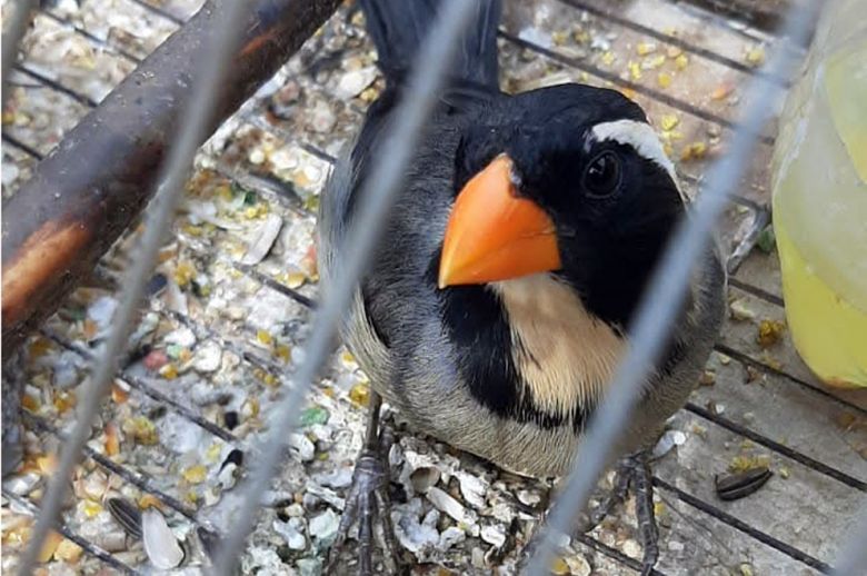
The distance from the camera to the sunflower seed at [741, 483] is 14.9 inches.
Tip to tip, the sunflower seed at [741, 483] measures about 0.4 inches.
